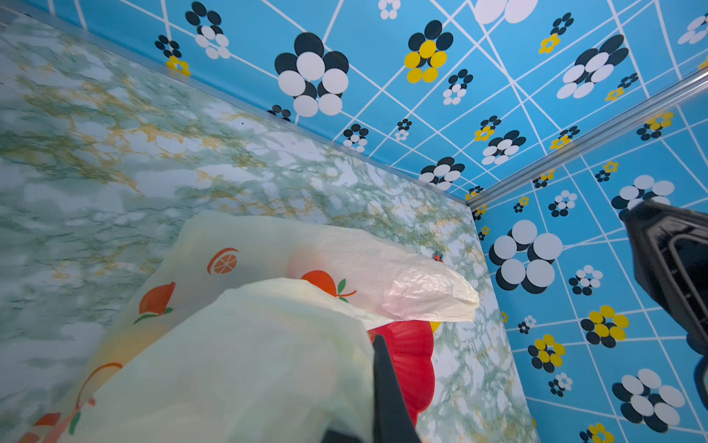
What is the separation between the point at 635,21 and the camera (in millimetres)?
477

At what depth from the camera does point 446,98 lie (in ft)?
1.94

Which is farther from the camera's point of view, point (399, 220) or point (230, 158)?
point (399, 220)

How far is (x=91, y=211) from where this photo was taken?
0.31 metres

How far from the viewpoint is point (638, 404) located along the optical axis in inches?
22.06

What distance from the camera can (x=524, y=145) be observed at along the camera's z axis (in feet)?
2.46

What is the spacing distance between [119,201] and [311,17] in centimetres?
39.2

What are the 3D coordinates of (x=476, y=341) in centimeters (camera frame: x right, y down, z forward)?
(28.3, 33.5, 65.2)

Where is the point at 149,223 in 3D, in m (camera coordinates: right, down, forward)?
(-0.302, 0.023, 0.339)

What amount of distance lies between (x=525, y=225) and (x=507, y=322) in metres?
0.30

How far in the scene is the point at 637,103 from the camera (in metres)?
0.64

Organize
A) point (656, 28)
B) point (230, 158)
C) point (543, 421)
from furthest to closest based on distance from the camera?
1. point (543, 421)
2. point (656, 28)
3. point (230, 158)

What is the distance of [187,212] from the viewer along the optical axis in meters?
0.37

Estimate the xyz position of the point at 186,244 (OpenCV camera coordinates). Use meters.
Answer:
(-0.236, 0.047, 0.319)

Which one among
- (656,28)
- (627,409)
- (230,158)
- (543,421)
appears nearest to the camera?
(230,158)

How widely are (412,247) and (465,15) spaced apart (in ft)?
1.55

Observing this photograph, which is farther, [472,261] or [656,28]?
[472,261]

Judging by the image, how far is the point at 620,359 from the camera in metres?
0.60

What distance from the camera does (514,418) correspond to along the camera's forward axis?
61.8cm

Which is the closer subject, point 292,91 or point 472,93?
point 292,91

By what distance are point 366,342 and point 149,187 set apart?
421 millimetres

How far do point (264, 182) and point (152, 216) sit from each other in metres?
0.17

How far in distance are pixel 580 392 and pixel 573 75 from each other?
0.74m
